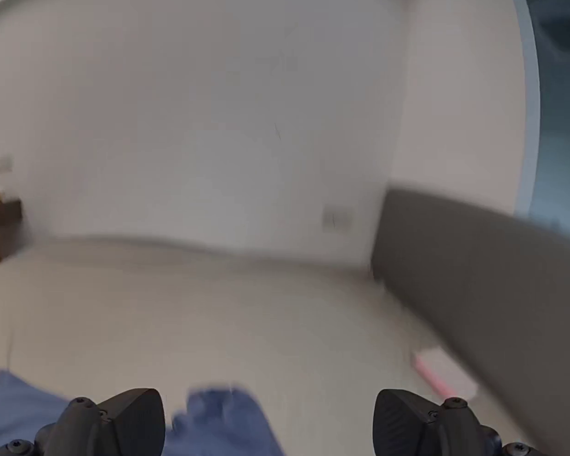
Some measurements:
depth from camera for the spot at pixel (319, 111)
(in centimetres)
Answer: 131.7 cm
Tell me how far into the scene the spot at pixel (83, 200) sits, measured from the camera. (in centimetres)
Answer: 120.8 cm
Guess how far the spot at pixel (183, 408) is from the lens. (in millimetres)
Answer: 405 mm
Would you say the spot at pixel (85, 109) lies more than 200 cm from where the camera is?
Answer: No
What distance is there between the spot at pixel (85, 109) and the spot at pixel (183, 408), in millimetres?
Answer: 1550 mm
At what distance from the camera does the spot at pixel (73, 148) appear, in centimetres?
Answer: 113.3 cm
